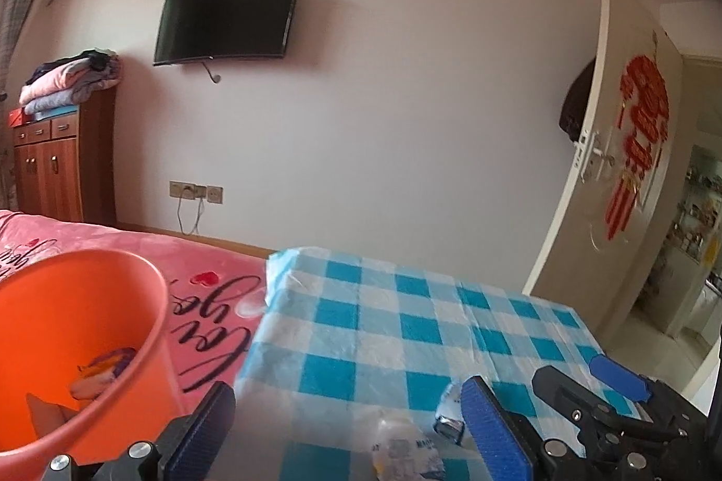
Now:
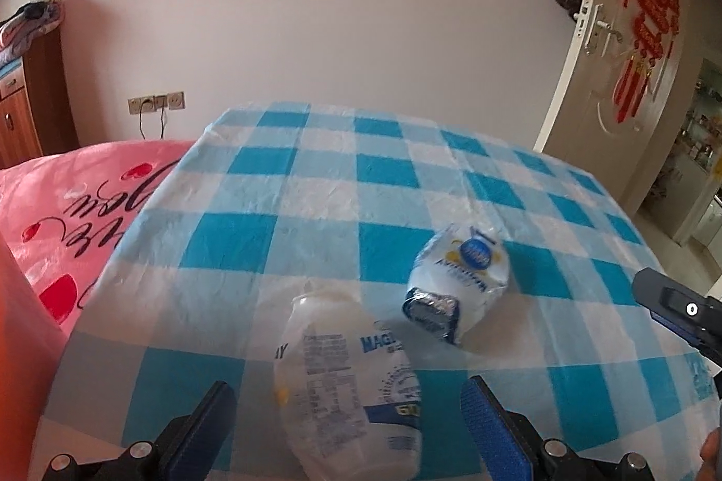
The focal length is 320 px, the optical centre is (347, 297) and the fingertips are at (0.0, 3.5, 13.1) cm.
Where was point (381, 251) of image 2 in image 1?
[420, 391]
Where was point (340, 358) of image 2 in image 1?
[405, 451]
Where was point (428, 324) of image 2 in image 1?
[447, 435]
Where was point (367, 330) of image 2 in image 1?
[419, 437]
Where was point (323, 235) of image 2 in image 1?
[386, 379]
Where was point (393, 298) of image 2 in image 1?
[428, 420]
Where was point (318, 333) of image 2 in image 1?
[395, 438]
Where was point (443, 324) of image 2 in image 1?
[455, 434]
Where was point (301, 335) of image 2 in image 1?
[387, 439]
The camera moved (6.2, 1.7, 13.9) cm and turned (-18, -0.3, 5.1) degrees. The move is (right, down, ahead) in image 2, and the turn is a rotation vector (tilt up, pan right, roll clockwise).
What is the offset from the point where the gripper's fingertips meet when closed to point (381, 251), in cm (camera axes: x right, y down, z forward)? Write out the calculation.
Same point in image 1: (420, 391)
Lens distortion: too large to triangulate
Depth by eye ≈ 20.6 cm
Right of the camera = (x − centre x) × depth ÷ focal length = (381 − 347) × 20.6 ÷ 320 = 2.2 cm
Down from the camera = (y − centre y) × depth ÷ focal length = (251 − 297) × 20.6 ÷ 320 = -3.0 cm
Offset = (right, down, depth) − fingertips = (2.2, -3.0, 20.6) − (0.0, 3.5, 13.1) = (2.2, -6.5, 7.5) cm
Between the fingers? no
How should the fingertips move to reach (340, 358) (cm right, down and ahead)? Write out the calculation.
Same point in image 1: (405, 451)
Lens distortion: too large to triangulate
Depth by eye ≈ 13.5 cm
Right of the camera = (x − centre x) × depth ÷ focal length = (340 − 347) × 13.5 ÷ 320 = -0.3 cm
Down from the camera = (y − centre y) × depth ÷ focal length = (358 − 297) × 13.5 ÷ 320 = 2.6 cm
Offset = (right, down, depth) − fingertips = (-0.3, 2.6, 13.5) − (0.0, 3.5, 13.1) = (-0.3, -0.9, 0.4) cm
Between the fingers? maybe
